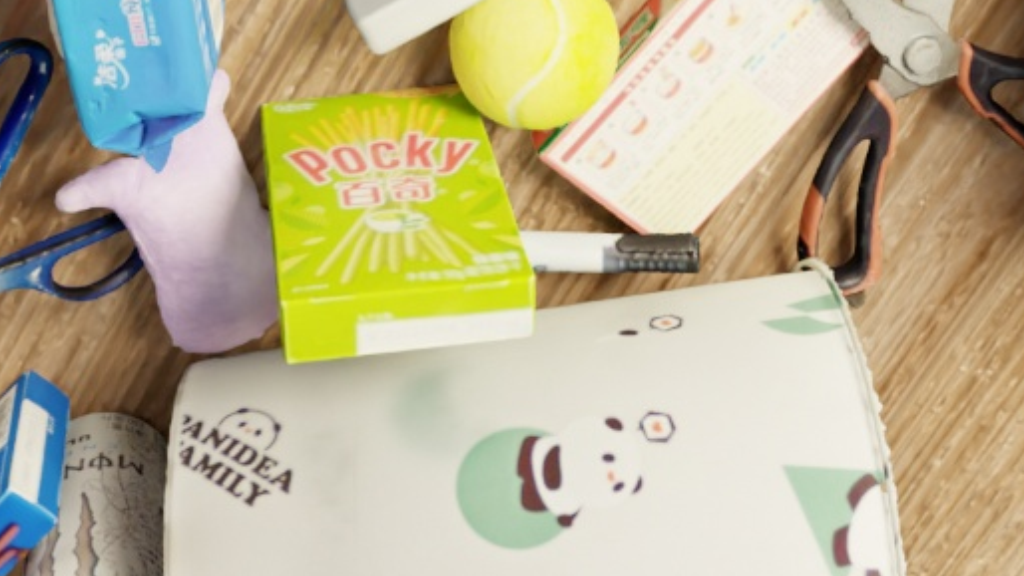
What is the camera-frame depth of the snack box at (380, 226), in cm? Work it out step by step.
Edge pixels: (386, 93), (412, 350)
True size across the line of sight ≈ 9.4 cm
Apparent size = √((412 − 386)² + (350 − 93)²) = 258 px
Focal length ≈ 1830 px
Distance from the camera = focal length × true size ÷ apparent size = 1830 × 9.4 ÷ 258 = 66.7 cm
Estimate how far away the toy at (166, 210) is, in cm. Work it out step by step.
Edge pixels: (121, 156), (257, 339)
True size across the line of sight ≈ 9.0 cm
Apparent size = √((257 − 121)² + (339 − 156)²) = 228 px
Distance from the camera = focal length × true size ÷ apparent size = 1830 × 9.0 ÷ 228 = 72.2 cm
